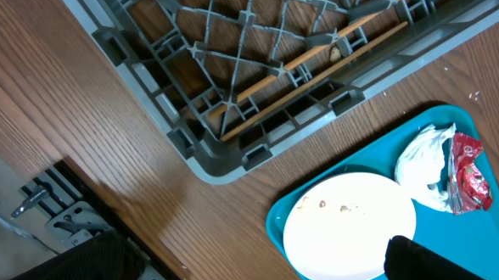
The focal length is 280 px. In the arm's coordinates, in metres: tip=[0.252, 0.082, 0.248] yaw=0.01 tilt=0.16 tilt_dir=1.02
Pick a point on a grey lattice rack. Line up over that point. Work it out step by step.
Grey lattice rack: at (447, 20)
Spot straight below the gripper: (237, 112)
Gap right in the image ≈ 0.204 m
Gap up in the image ≈ 0.098 m
Image right, in the arm's axes = (cos(yaw), sin(yaw)) = (cos(0.01), sin(0.01)) = (1.000, 0.010)
Image up, in the arm's axes = (-sin(yaw), cos(yaw)) = (-0.010, 1.000)
Move = gap right × image right + gap up × image up = 0.204 × (1.000, 0.010) + 0.098 × (-0.010, 1.000) = (0.203, 0.100) m
Goal = tip + move = (0.252, 0.082) + (0.203, 0.100) = (0.455, 0.182) m
Length of the move = √(0.203² + 0.100²) = 0.226 m
Lined up before the move (within 0.02 m)? 0.226 ≥ 0.02, so no
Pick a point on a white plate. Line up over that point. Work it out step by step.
White plate: at (353, 211)
Spot straight below the gripper: (237, 112)
Gap right in the image ≈ 0.162 m
Gap up in the image ≈ -0.144 m
Image right, in the arm's axes = (cos(yaw), sin(yaw)) = (cos(0.01), sin(0.01)) = (1.000, 0.010)
Image up, in the arm's axes = (-sin(yaw), cos(yaw)) = (-0.010, 1.000)
Move = gap right × image right + gap up × image up = 0.162 × (1.000, 0.010) + (-0.144) × (-0.010, 1.000) = (0.163, -0.142) m
Goal = tip + move = (0.252, 0.082) + (0.163, -0.142) = (0.415, -0.060) m
Length of the move = √(0.163² + (-0.142)²) = 0.216 m
Lined up before the move (within 0.02 m)? 0.216 ≥ 0.02, so no
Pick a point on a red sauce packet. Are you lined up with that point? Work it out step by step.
Red sauce packet: at (470, 194)
Spot straight below the gripper: (237, 112)
Gap right in the image ≈ 0.321 m
Gap up in the image ≈ -0.115 m
Image right, in the arm's axes = (cos(yaw), sin(yaw)) = (cos(0.01), sin(0.01)) = (1.000, 0.010)
Image up, in the arm's axes = (-sin(yaw), cos(yaw)) = (-0.010, 1.000)
Move = gap right × image right + gap up × image up = 0.321 × (1.000, 0.010) + (-0.115) × (-0.010, 1.000) = (0.322, -0.112) m
Goal = tip + move = (0.252, 0.082) + (0.322, -0.112) = (0.574, -0.030) m
Length of the move = √(0.322² + (-0.112)²) = 0.341 m
Lined up (within 0.02 m)? 0.341 ≥ 0.02, so no
